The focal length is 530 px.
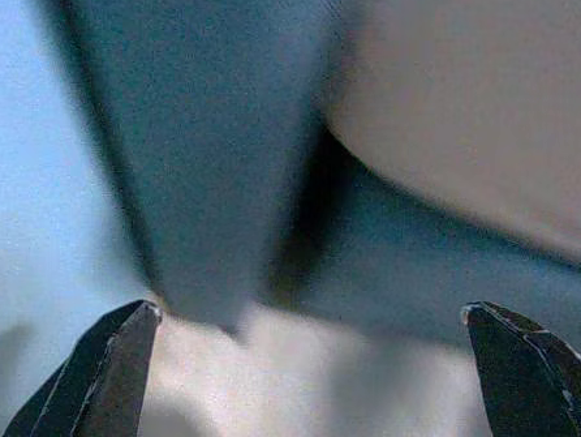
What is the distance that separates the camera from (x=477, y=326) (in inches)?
4.44

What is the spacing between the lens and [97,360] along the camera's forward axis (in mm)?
86

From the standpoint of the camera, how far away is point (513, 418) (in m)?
0.09

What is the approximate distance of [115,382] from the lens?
0.288ft

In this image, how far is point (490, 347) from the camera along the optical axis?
106 mm

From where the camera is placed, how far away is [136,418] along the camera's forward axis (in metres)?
0.10

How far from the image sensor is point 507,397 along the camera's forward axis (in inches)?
3.84

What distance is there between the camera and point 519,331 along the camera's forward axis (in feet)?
0.31
